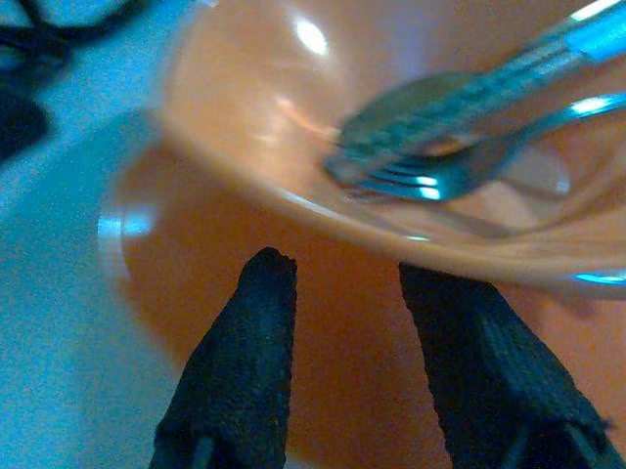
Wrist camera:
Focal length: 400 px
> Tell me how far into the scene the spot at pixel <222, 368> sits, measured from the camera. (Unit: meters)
~0.061 m
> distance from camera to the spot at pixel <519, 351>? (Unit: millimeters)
~62 mm
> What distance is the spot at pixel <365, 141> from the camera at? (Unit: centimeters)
~13.3 cm
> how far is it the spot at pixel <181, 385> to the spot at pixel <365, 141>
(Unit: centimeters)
~9.8 cm
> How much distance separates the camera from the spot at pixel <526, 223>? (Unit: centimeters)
~12.4 cm
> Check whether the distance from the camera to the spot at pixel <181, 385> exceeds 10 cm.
no
